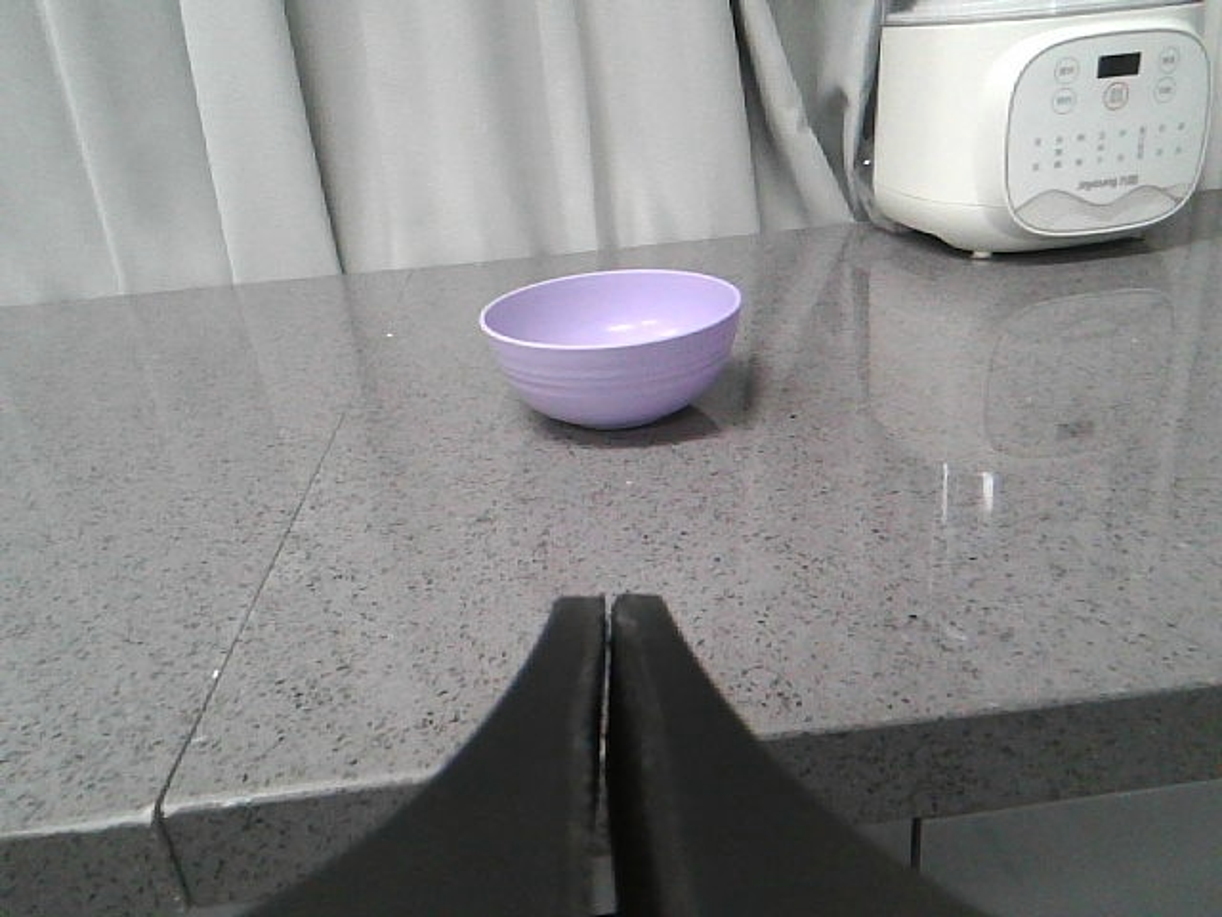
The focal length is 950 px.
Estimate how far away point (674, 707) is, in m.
0.089
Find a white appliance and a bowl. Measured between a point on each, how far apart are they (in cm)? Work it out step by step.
White appliance: at (1041, 125), depth ≈ 63.9 cm
Bowl: at (608, 348), depth ≈ 42.1 cm
Difference in the image plane ≈ 33.2 cm
Depth difference = 63.9 − 42.1 = 21.8 cm
Distance = √(difference in the image plane² + depth difference²) = √(33.2² + 21.8²) = 39.7 cm
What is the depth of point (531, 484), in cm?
43.2
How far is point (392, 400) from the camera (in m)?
0.549
